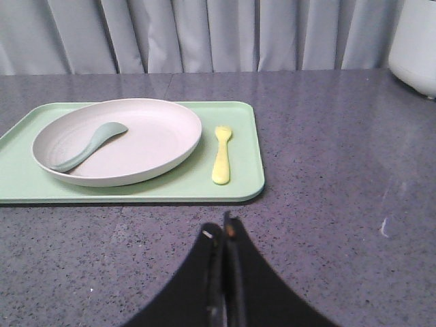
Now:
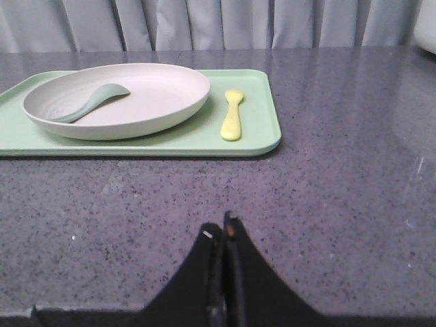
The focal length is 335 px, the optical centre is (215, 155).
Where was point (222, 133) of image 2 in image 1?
[213, 177]
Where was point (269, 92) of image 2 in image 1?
[255, 129]
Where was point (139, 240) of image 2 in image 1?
[146, 292]
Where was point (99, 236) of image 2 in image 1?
[113, 288]
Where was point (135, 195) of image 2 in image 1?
[140, 245]
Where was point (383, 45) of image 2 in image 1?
[361, 68]
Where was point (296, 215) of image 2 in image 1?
[276, 264]
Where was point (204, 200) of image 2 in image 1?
hidden
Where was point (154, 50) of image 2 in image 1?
[147, 72]
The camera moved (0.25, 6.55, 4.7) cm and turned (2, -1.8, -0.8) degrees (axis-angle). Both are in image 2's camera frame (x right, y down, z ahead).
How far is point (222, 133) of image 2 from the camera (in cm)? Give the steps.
Same point in image 1: (213, 177)
Lens distortion: small
With the camera's turn undone = (213, 177) rotated by (-2, 1.8, 0.8) degrees = (223, 189)
Shift in y = 189 − 133 = 56 px
Pixels from centre = 189 − 155 = 34 px
Depth = (focal length × move down − pixels from centre × move ahead) / shift = (335 × 6.55 − 34 × 4.7) / 56 = (2194.25 − 159.8) / 56 = 2034.45 / 56 = 36.3 cm
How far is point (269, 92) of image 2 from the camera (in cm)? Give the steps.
Same point in image 1: (255, 129)
Lens distortion: small
With the camera's turn undone = (255, 129) rotated by (-2, 1.8, 0.8) degrees = (266, 141)
Shift in y = 141 − 92 = 49 px
Pixels from centre = 141 − 155 = -14 px
Depth = (focal length × move down − pixels from centre × move ahead) / shift = (335 × 6.55 − (-14) × 4.7) / 49 = (2194.25 − (-65.8)) / 49 = 2260.05 / 49 = 46.1 cm
